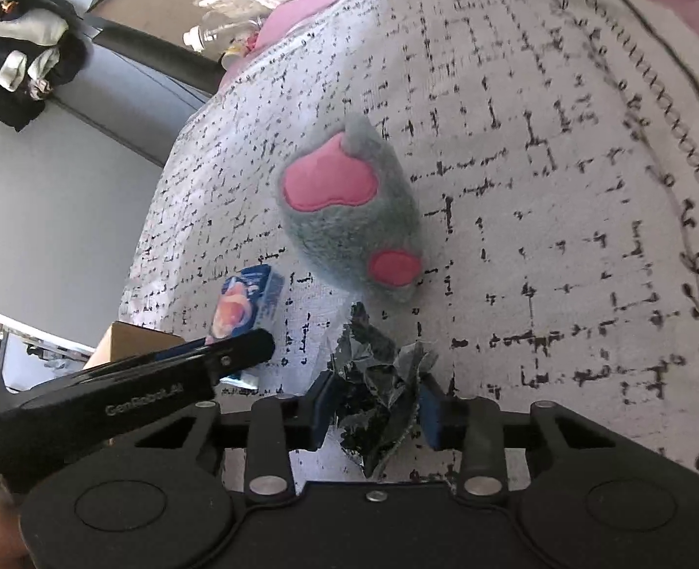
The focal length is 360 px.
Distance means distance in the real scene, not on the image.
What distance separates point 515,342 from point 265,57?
22.55 inches

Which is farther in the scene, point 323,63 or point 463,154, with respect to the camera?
point 323,63

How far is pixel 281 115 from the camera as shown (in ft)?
1.270

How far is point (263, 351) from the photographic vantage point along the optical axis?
17.6cm

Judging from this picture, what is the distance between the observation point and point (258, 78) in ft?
1.605

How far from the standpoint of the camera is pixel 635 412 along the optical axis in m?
0.108

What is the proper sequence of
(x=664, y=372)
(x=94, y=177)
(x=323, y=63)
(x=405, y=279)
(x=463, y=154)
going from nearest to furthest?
(x=664, y=372), (x=405, y=279), (x=463, y=154), (x=323, y=63), (x=94, y=177)

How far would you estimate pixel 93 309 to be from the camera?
121.9 centimetres

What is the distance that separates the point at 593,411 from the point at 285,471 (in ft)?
0.424

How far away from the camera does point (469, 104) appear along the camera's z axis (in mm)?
212

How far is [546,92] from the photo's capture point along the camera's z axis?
0.583 feet

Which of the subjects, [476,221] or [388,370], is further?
[476,221]

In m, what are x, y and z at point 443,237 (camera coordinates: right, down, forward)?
(0.051, -0.026, 0.195)

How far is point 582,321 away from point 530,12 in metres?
0.258

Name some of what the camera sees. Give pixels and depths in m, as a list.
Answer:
- tissue pack (246, 300): 0.211 m

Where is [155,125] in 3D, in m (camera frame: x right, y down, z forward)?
(-0.856, -0.689, 1.327)

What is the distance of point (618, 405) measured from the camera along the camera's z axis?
0.115m

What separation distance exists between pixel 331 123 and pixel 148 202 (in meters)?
1.540
